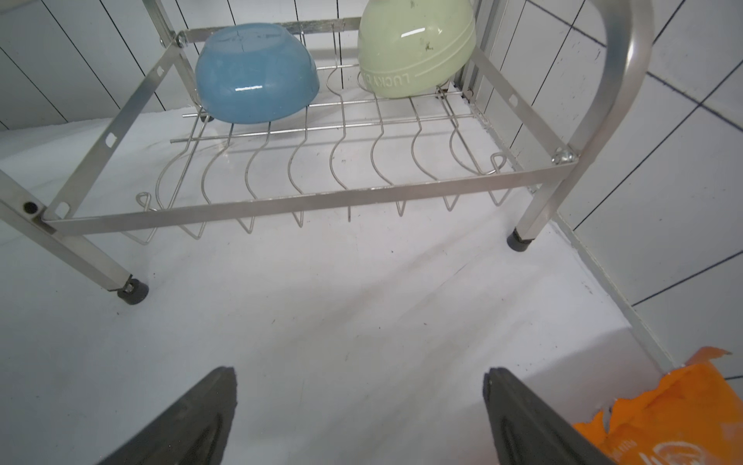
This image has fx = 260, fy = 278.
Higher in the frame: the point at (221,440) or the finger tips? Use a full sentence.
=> The finger tips are higher in the frame.
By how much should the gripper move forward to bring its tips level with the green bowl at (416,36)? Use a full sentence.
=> The along-axis distance from the fingertips to the green bowl at (416,36) works out to 19.8 centimetres.
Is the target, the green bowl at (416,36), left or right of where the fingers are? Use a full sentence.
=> To reach the green bowl at (416,36), the hand has to go right.
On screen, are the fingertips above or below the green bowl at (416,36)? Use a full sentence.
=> The fingertips appear below the green bowl at (416,36) in the image.
